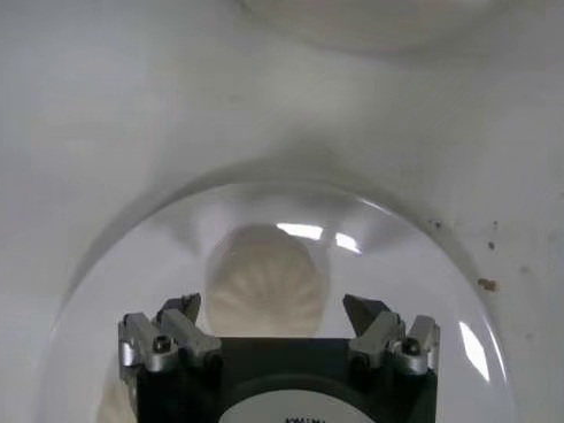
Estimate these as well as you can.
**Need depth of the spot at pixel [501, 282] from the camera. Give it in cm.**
29.4

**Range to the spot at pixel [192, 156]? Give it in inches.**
11.0

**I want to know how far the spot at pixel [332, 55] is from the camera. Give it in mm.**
298

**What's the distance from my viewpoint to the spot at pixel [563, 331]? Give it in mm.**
295

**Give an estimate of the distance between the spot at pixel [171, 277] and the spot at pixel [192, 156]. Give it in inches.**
3.5

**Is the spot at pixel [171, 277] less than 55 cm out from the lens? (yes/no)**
yes

